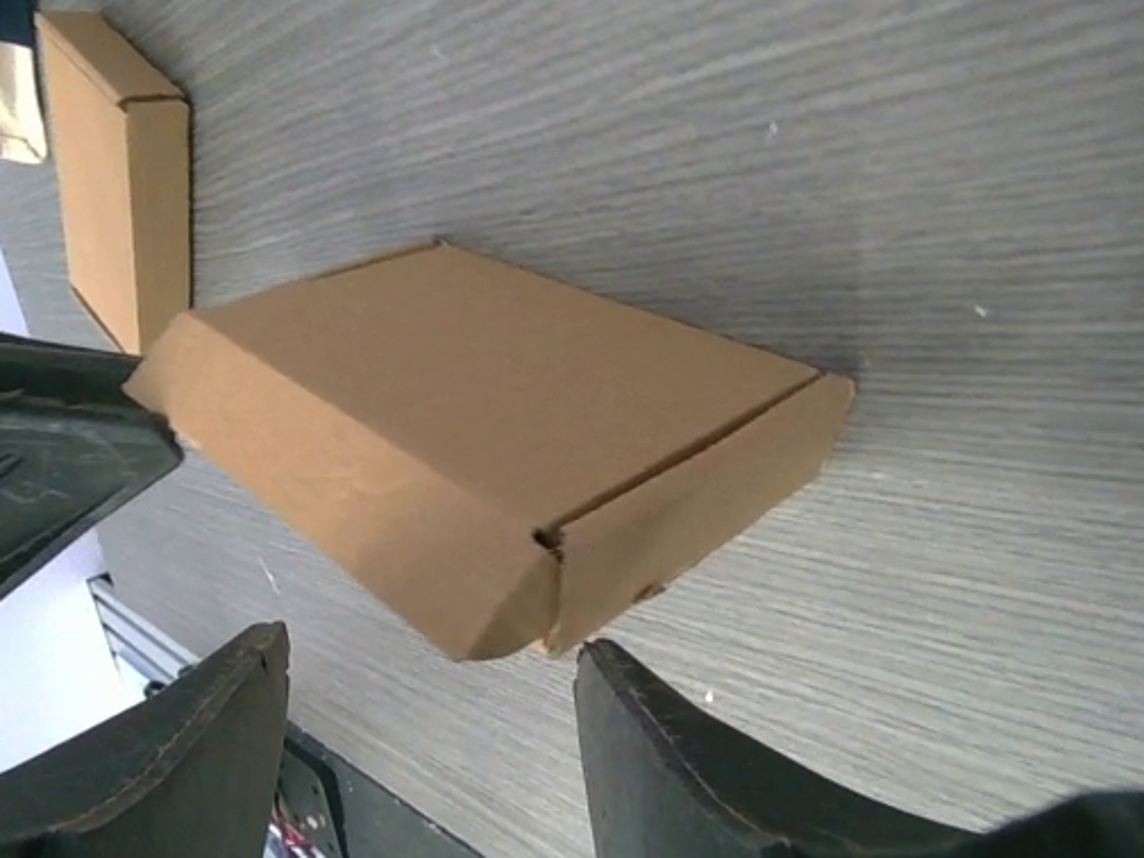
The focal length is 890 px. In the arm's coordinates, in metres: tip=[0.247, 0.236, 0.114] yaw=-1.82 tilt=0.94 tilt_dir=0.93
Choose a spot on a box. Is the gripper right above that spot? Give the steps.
Box: pixel (516, 450)
Spot straight below the gripper: (777, 481)
Gap right in the image: about -0.011 m
Gap up in the image: about 0.024 m
Image right, in the arm's axes = (cos(yaw), sin(yaw)) = (cos(-1.82), sin(-1.82)) = (-0.247, -0.969)
Image up, in the arm's axes = (-sin(yaw), cos(yaw)) = (0.969, -0.247)
Move = gap right * image right + gap up * image up = -0.011 * (-0.247, -0.969) + 0.024 * (0.969, -0.247) = (0.026, 0.005) m
New position = tip + move = (0.247, 0.236) + (0.026, 0.005) = (0.273, 0.241) m
Length of the move = sqrt(0.026^2 + 0.005^2) = 0.026 m
Lined up (within 0.02 m)? 0.026 >= 0.02, so no
